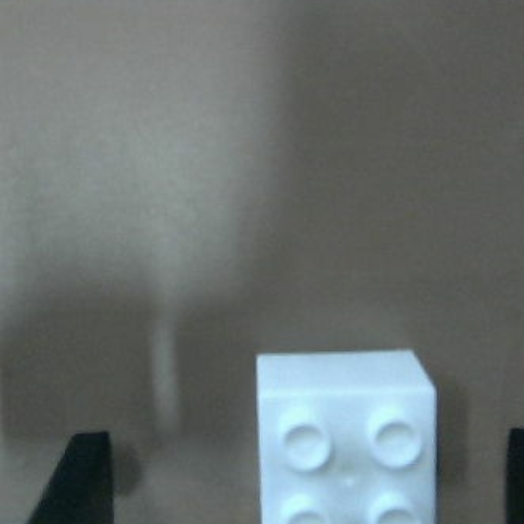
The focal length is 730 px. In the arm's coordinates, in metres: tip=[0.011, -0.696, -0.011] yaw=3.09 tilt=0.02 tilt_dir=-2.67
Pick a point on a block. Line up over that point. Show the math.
Block: pixel (345, 418)
Spot straight below the gripper: (314, 446)
Gap right in the image: about 0.004 m
Gap up in the image: about 0.014 m
Image right, in the arm's axes = (cos(yaw), sin(yaw)) = (cos(3.09), sin(3.09)) = (-0.999, 0.052)
Image up, in the arm's axes = (-sin(yaw), cos(yaw)) = (-0.052, -0.999)
Move = gap right * image right + gap up * image up = 0.004 * (-0.999, 0.052) + 0.014 * (-0.052, -0.999) = (-0.005, -0.014) m
Goal = tip + move = (0.011, -0.696) + (-0.005, -0.014) = (0.006, -0.710) m
Length of the move = sqrt((-0.005)^2 + (-0.014)^2) = 0.015 m
Lined up to begin with (within 0.02 m)? 0.015 < 0.02, so yes
